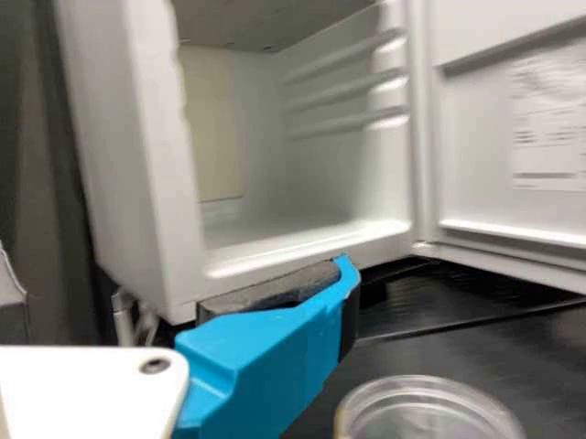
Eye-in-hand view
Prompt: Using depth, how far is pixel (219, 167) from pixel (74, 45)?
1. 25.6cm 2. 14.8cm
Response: 1. 25.6cm

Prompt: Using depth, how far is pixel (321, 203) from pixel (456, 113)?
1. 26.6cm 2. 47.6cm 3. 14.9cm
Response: 1. 26.6cm

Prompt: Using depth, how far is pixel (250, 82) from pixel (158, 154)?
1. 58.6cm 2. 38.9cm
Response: 2. 38.9cm

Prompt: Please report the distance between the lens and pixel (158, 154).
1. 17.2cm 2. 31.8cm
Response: 2. 31.8cm

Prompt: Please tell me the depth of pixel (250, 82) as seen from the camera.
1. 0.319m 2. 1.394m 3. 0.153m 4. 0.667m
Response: 4. 0.667m

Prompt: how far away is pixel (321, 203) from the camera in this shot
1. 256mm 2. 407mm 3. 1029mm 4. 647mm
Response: 4. 647mm

